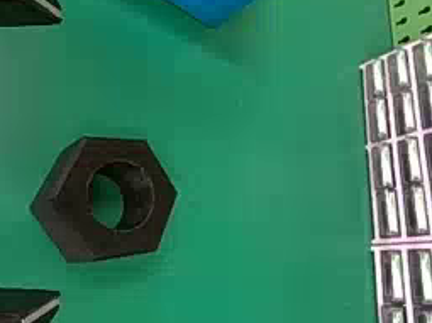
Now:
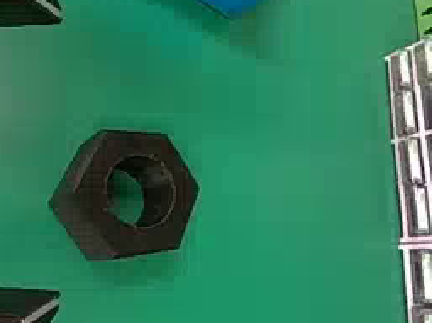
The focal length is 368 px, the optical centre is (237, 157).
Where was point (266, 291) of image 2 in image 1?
[242, 291]
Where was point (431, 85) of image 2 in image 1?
[402, 93]
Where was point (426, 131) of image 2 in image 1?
[397, 137]
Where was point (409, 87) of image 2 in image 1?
[382, 95]
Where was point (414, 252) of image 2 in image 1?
[384, 253]
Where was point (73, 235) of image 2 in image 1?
[54, 239]
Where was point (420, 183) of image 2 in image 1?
[391, 187]
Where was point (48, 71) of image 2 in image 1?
[30, 79]
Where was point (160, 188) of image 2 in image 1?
[139, 193]
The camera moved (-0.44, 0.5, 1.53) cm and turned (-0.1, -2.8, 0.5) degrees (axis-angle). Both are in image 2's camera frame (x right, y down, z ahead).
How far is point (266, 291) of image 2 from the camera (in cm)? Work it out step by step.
In image 1: (242, 291)
Lens distortion: small
Without the rotation = (242, 291) rotated by (0.1, 2.8, -0.5) degrees = (261, 290)
Disparity in x = 261 - 266 = -5 px, too small to triangulate
Depth ≈ 36.3 cm
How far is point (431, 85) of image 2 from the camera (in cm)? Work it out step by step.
In image 1: (402, 93)
Lens distortion: small
Without the rotation = (402, 93) rotated by (0.1, 2.8, -0.5) degrees = (424, 89)
Disparity in x = 424 - 431 = -7 px, too small to triangulate
Depth ≈ 56.8 cm
